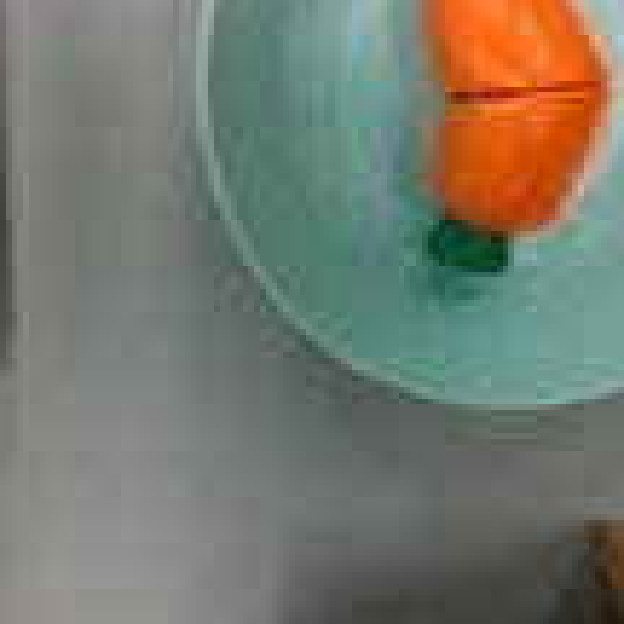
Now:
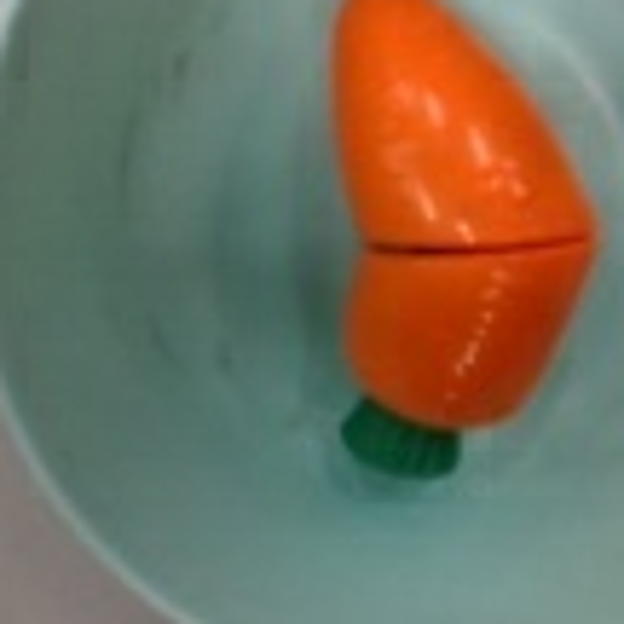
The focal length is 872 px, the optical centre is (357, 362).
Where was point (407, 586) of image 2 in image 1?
[474, 347]
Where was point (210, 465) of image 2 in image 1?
[334, 265]
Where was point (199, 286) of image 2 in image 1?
[321, 141]
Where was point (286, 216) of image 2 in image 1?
[383, 88]
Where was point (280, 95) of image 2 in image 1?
out of view
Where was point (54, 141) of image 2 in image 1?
[243, 22]
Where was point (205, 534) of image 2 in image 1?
[336, 303]
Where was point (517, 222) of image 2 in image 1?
[552, 72]
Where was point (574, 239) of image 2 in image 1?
[592, 84]
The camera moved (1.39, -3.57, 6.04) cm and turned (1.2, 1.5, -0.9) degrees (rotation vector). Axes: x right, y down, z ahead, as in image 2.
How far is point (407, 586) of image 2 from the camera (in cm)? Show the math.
In image 1: (474, 347)
Lens distortion: small
Corrected for the turn = (474, 347) rotated by (-1.2, -1.5, 0.9) degrees = (451, 367)
Parallax in y = 367 - 586 = -219 px
Pixels from centre = 367 - 362 = 5 px
Depth = (focal length × move down - pixels from centre × move ahead) / parallax = (872 × (-3.57) - 5 × 6.04) / (-219) = (-3113.04 - 30.2) / (-219) = -3143.24 / (-219) = 14.4 cm
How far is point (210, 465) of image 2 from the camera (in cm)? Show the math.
In image 1: (334, 265)
Lens distortion: small
Corrected for the turn = (334, 265) rotated by (-1.2, -1.5, 0.9) degrees = (313, 283)
Parallax in y = 283 - 465 = -182 px
Pixels from centre = 283 - 362 = -79 px
Depth = (focal length × move down - pixels from centre × move ahead) / parallax = (872 × (-3.57) - (-79) × 6.04) / (-182) = (-3113.04 - (-477.16)) / (-182) = -2635.88 / (-182) = 14.5 cm
